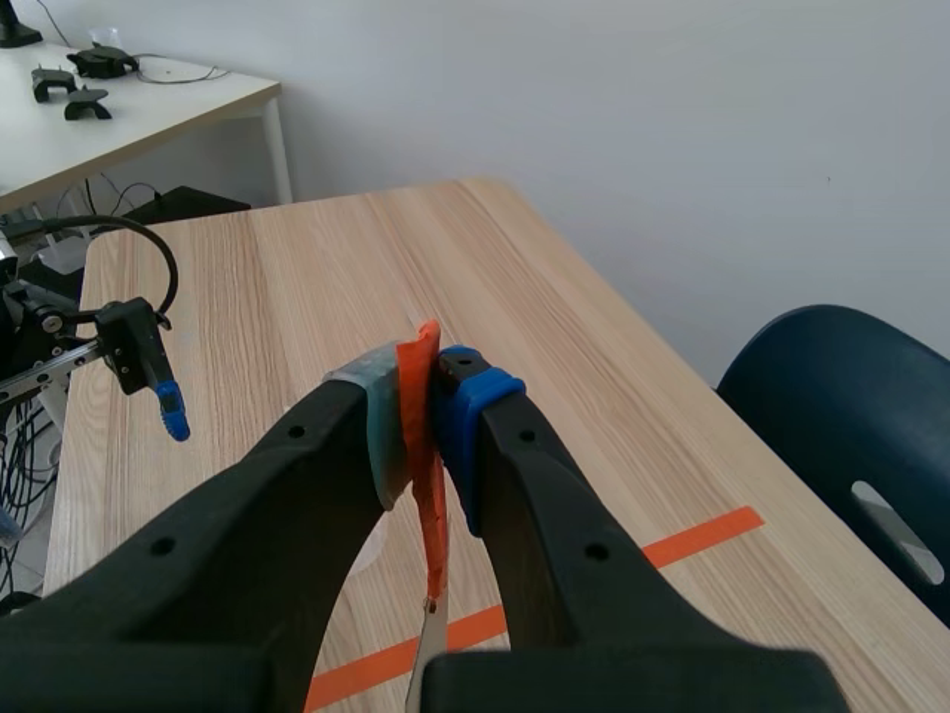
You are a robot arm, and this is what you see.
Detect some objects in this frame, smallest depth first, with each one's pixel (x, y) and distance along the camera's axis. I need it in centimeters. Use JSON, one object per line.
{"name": "black plastic part", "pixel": [128, 334], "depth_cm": 33.3}
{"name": "orange tape strip", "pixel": [327, 688], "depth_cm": 37.2}
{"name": "dark blue plastic chair", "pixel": [845, 397], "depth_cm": 57.8}
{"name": "white table", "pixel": [42, 153], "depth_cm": 93.8}
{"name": "black electronic device", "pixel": [85, 100], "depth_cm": 105.2}
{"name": "black electronic device", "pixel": [43, 79], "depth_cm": 111.5}
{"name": "black electronic device", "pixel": [100, 61], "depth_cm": 120.2}

